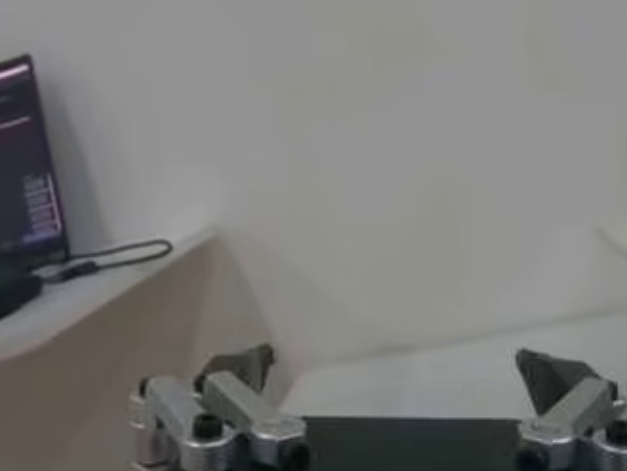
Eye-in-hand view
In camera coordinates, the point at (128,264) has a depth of 0.658 m.
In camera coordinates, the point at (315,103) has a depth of 0.751 m.
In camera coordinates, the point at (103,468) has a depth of 0.942 m.
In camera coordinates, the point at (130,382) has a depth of 0.903 m.
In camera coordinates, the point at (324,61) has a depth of 0.740 m.
